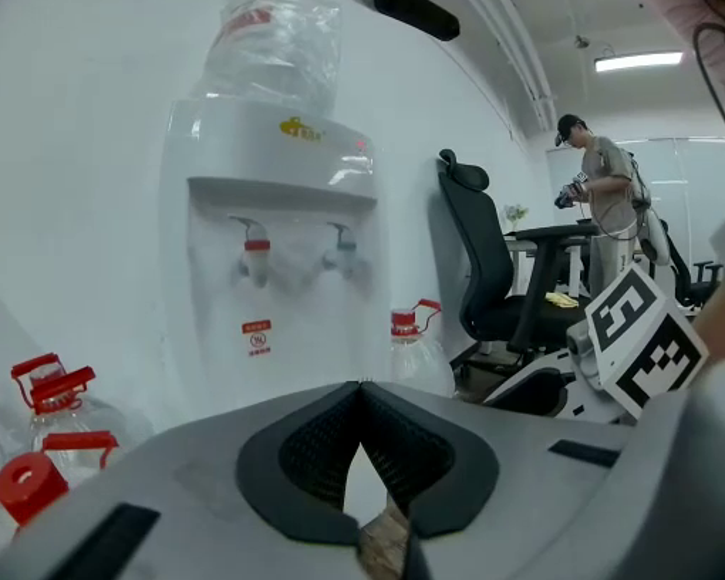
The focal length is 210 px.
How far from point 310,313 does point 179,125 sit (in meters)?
0.256

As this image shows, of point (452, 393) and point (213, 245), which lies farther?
point (452, 393)

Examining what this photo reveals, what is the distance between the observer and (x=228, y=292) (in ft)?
0.678

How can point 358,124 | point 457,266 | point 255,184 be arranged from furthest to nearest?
point 457,266 → point 358,124 → point 255,184

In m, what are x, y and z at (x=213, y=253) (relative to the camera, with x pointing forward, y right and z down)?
(0.186, -0.148, -0.035)

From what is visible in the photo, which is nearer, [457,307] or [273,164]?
[273,164]

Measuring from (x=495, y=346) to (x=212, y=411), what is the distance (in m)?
1.469

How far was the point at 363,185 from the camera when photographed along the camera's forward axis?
272 millimetres

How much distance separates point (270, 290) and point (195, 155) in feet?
0.535

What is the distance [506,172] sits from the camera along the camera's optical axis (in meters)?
1.618

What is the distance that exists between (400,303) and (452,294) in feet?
1.265

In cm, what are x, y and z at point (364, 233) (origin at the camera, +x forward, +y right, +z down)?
(30.7, 0.3, -8.2)

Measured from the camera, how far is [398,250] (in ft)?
2.431

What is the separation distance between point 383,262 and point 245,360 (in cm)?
23.2

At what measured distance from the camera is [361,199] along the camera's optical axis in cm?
27.8

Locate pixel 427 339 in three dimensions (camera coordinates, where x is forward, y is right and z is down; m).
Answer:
(0.495, 0.152, 0.116)

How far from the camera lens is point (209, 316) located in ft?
0.630

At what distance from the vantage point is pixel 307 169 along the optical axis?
8.64 inches

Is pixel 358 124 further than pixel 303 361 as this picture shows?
Yes

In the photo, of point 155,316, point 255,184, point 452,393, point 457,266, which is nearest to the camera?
point 155,316

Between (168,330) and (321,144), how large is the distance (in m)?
0.262

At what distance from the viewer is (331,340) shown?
0.299 m

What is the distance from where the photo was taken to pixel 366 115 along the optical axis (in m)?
0.596
